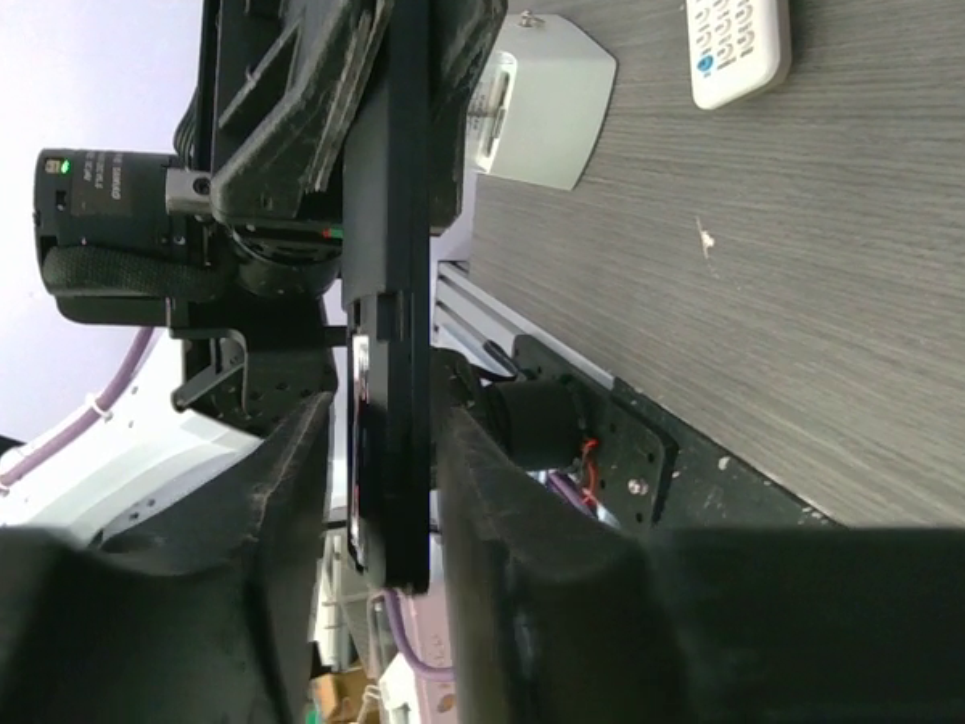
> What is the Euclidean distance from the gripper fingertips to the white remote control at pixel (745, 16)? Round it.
around 0.27 metres
